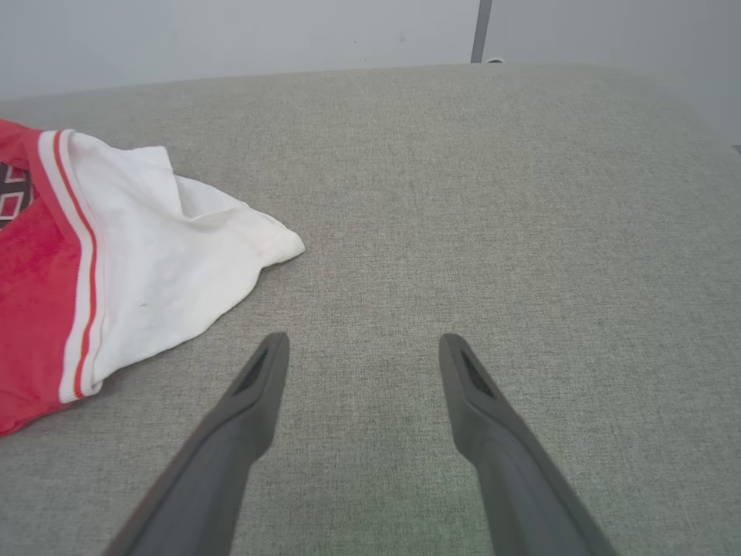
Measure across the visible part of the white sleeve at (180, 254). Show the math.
Real size ≈ 11.3 cm
Edge pixels: (97, 261), (303, 244)
Size in the image = √((303 − 97)² + (261 − 244)²) = 207 px
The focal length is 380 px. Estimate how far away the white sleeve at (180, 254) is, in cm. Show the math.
Distance = focal length × real size / size in the image = 380 × 11.3 / 207 = 20.7 cm
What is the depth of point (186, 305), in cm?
19.4
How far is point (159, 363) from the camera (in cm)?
18.8
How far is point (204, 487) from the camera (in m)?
0.065
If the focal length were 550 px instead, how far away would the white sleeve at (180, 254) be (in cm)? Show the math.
Distance = focal length × real size / size in the image = 550 × 11.3 / 207 = 30.0 cm
